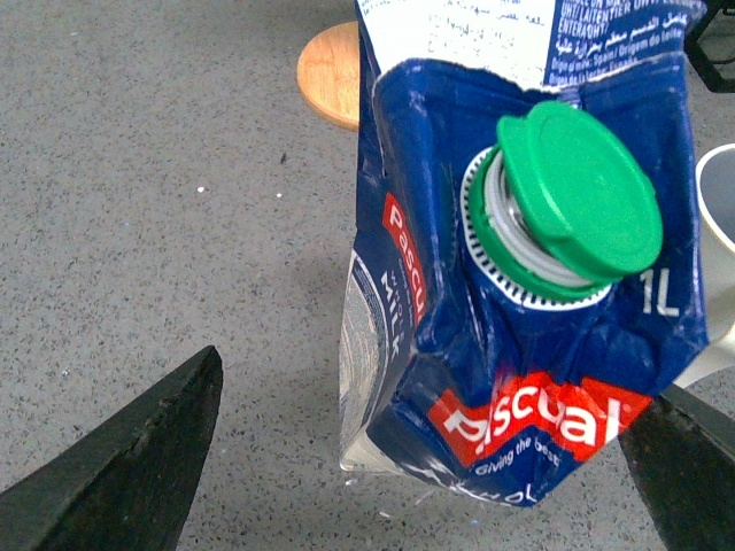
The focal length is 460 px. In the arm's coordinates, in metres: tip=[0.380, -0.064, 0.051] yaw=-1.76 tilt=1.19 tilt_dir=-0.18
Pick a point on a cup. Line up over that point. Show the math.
Cup: pixel (716, 169)
Spot straight below the gripper: (413, 365)
Gap right in the picture: about 0.164 m
Gap up in the picture: about 0.138 m
Picture right, in the arm's axes = (cos(yaw), sin(yaw)) = (cos(-1.76), sin(-1.76)) = (-0.188, -0.982)
Picture up, in the arm's axes = (-sin(yaw), cos(yaw)) = (0.982, -0.188)
Move = gap right * picture right + gap up * picture up = 0.164 * (-0.188, -0.982) + 0.138 * (0.982, -0.188) = (0.105, -0.187) m
New position = tip + move = (0.380, -0.064) + (0.105, -0.187) = (0.485, -0.251) m
Length of the move = sqrt(0.105^2 + (-0.187)^2) = 0.214 m
Lined up before moving (within 0.02 m)? 0.214 >= 0.02, so no
